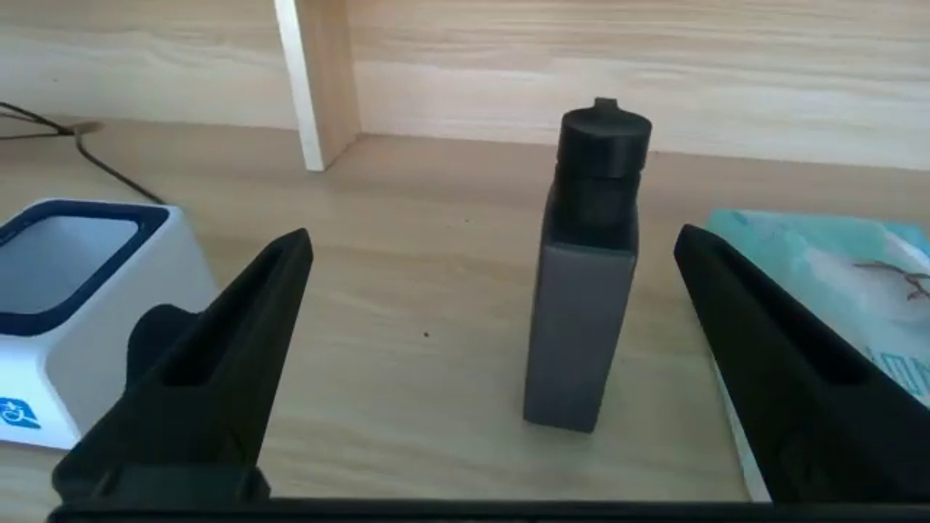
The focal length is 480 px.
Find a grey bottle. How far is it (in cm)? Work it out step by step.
Position in the image: (586, 278)
Edges: (539, 258), (635, 270)
Size in pixels = √((635 − 539)² + (270 − 258)²) = 97 px
Physical size ≈ 3.3 cm
Depth = focal length × physical size ÷ size in pixels = 480 × 3.3 ÷ 97 = 16.3 cm
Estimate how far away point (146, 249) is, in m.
0.233
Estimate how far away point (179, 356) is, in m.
0.079
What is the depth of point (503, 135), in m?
0.483
